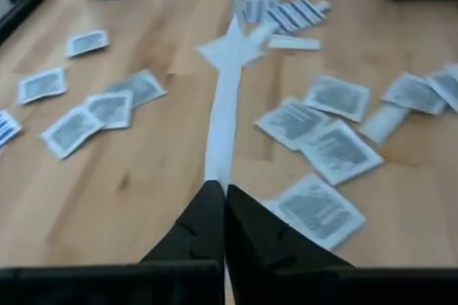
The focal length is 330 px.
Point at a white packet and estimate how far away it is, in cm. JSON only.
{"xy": [340, 97], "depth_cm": 33.1}
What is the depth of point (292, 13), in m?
0.44
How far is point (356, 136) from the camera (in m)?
0.30
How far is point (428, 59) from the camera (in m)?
0.35
